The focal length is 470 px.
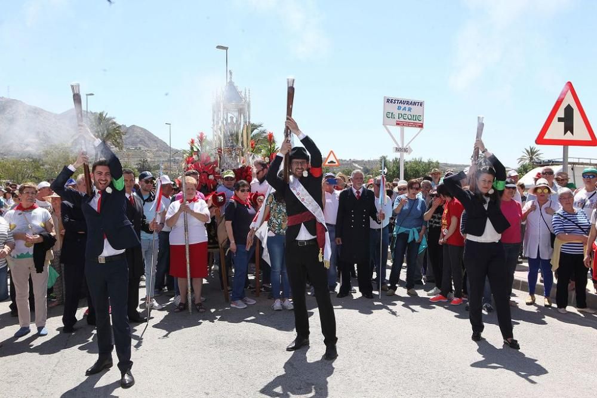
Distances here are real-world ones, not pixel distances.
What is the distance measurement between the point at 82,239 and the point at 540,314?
6386 millimetres

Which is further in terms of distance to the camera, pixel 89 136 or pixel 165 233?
pixel 165 233

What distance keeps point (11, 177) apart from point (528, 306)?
35.6m

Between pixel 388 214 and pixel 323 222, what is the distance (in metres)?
3.59

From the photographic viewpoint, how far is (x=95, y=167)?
175 inches

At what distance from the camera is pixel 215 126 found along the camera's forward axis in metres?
17.2

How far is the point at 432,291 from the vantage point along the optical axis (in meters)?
8.34

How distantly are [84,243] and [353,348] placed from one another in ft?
12.1

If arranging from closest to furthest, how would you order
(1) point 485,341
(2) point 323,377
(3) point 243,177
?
(2) point 323,377 → (1) point 485,341 → (3) point 243,177

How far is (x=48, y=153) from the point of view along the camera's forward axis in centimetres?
3703

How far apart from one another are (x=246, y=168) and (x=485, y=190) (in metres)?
5.29

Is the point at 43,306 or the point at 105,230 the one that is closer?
the point at 105,230

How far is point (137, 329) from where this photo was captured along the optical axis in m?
6.18

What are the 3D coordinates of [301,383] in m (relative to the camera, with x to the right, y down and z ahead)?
(0.03, 1.67, 4.27)

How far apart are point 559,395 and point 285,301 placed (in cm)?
400

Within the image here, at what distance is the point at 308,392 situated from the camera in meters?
4.08

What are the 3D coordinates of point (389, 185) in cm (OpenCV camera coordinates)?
(240, -36, 1248)

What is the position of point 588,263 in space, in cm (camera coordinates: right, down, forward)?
(392, 87, 639)

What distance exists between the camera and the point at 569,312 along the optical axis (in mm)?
6875

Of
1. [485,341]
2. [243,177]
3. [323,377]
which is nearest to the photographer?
[323,377]

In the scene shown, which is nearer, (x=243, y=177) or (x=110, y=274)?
(x=110, y=274)

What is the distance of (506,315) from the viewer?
5336 millimetres

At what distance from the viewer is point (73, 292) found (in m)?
6.02
